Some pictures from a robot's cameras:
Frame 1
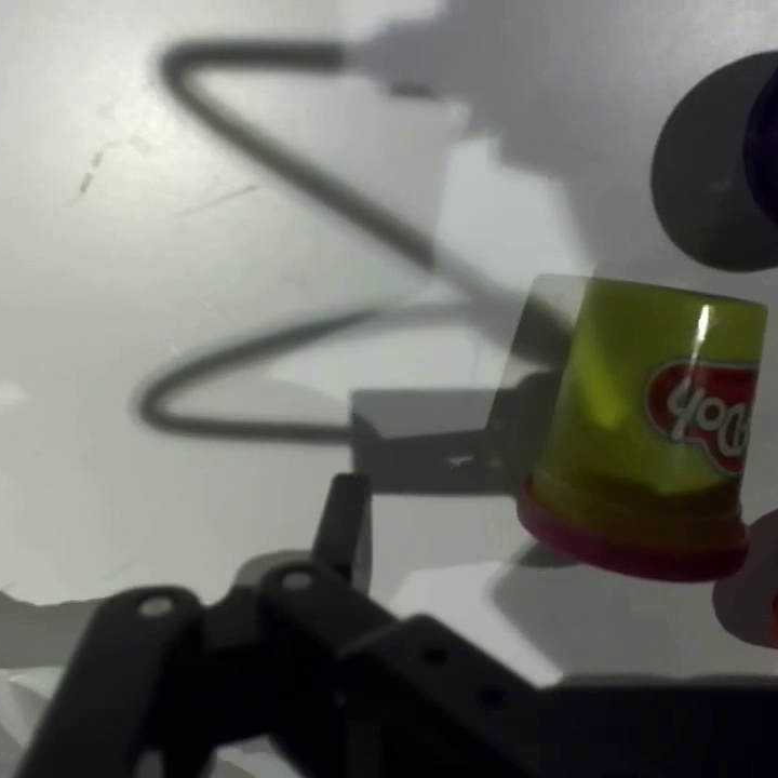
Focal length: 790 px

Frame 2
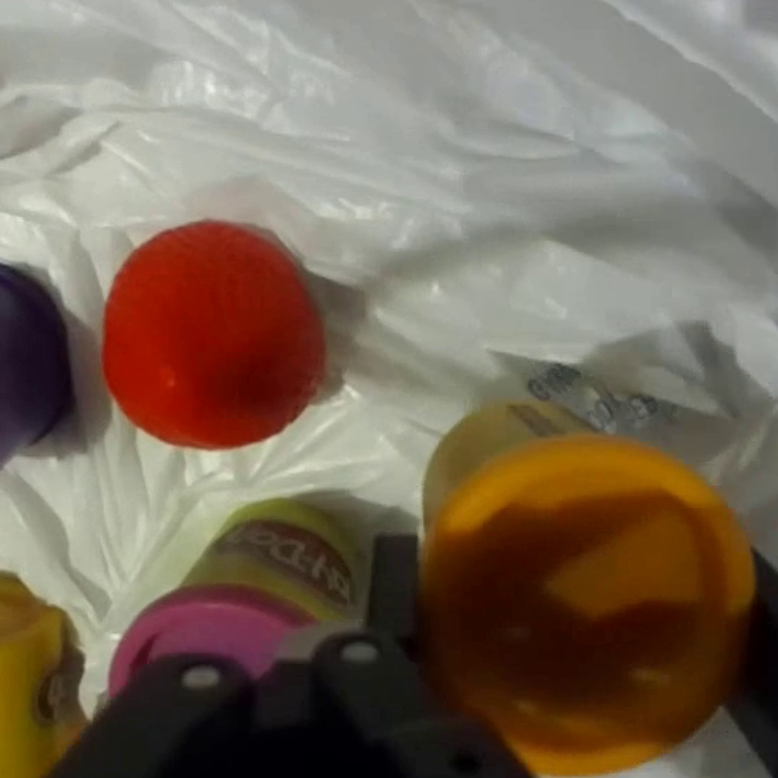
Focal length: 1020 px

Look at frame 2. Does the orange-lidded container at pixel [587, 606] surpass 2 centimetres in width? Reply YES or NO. YES
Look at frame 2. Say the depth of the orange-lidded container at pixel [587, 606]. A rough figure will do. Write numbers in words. Fourteen centimetres
